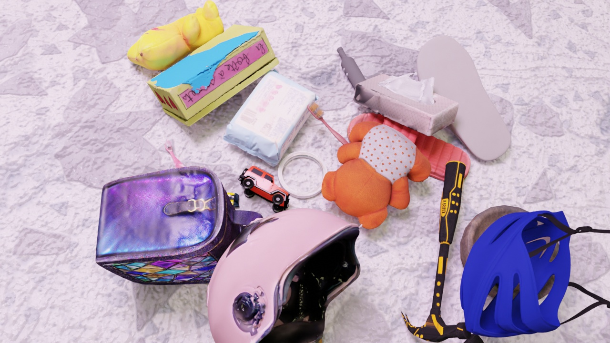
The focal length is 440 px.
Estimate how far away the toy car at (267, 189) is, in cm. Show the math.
Edge pixels: (239, 175), (288, 202)
True span ~ 10.0 cm
Span in pixels = sqrt((288 - 239)**2 + (202 - 175)**2) = 56 px
Distance = focal length * true span / span in pixels = 440 * 10.0 / 56 = 78.6 cm
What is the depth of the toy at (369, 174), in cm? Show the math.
Edge pixels: (404, 134), (347, 214)
True span ~ 17.2 cm
Span in pixels = sqrt((404 - 347)**2 + (214 - 134)**2) = 98 px
Distance = focal length * true span / span in pixels = 440 * 17.2 / 98 = 77.2 cm
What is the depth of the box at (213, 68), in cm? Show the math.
Edge pixels: (161, 107), (267, 37)
True span ~ 24.0 cm
Span in pixels = sqrt((267 - 161)**2 + (107 - 37)**2) = 127 px
Distance = focal length * true span / span in pixels = 440 * 24.0 / 127 = 83.1 cm
